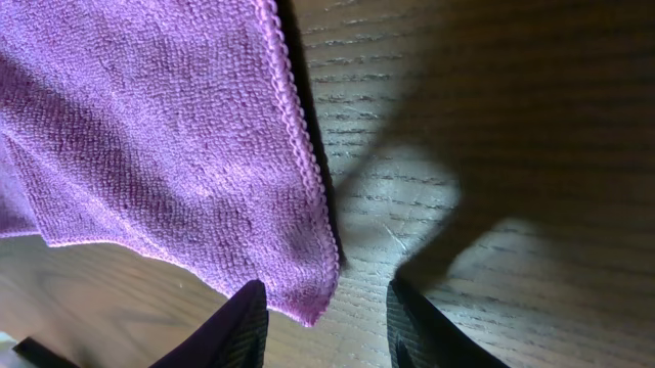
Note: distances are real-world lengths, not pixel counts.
line length the spot at pixel x=352, y=231 to the spot at pixel x=554, y=297: 0.048 m
the spot at pixel x=554, y=297 camera distance: 0.072 m
camera range to the spot at pixel x=215, y=296: 0.146 m
the spot at pixel x=82, y=77 camera depth: 0.107 m
depth of the spot at pixel x=277, y=261: 0.106 m
farther target (the spot at pixel x=148, y=142, the spot at pixel x=552, y=140): the spot at pixel x=148, y=142
the spot at pixel x=352, y=231 depth estimate: 0.090 m
